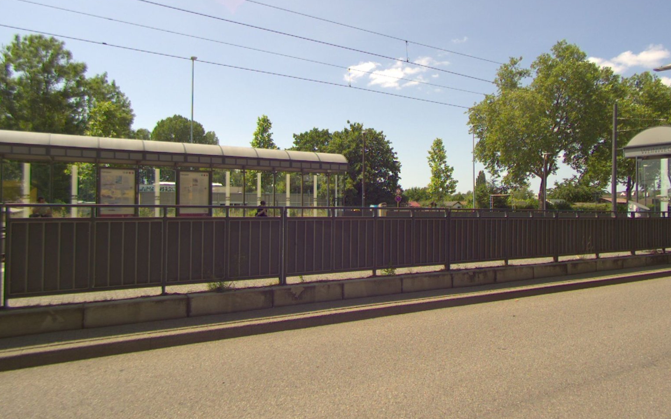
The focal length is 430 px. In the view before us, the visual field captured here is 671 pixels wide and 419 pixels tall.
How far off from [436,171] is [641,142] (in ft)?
106

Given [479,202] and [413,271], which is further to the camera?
[479,202]

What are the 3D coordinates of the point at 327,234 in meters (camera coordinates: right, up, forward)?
(-0.11, -0.33, 5.78)

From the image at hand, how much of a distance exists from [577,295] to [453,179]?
38858 mm

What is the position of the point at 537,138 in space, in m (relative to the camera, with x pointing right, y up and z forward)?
(19.77, 6.70, 42.19)

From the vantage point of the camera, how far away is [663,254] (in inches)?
409

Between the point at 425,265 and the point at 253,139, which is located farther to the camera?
the point at 253,139

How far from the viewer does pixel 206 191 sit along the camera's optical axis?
17474 millimetres

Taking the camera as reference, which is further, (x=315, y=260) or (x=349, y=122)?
(x=349, y=122)

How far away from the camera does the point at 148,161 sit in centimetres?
1632

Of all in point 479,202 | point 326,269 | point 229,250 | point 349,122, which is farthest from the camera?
point 349,122

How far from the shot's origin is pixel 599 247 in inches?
363

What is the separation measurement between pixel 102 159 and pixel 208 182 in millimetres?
3908

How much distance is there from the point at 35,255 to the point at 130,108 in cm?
4721

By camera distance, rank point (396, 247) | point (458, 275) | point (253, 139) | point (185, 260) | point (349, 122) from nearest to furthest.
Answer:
1. point (185, 260)
2. point (396, 247)
3. point (458, 275)
4. point (253, 139)
5. point (349, 122)

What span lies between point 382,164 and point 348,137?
368 inches

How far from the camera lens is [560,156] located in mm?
52108

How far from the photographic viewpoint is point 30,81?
37988 mm

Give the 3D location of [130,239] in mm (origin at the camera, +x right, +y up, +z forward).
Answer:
(-2148, -296, 4477)

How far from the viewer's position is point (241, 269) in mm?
5122

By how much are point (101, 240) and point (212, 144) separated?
40.9ft

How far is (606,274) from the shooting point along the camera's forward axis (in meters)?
8.48

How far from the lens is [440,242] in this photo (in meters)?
6.86
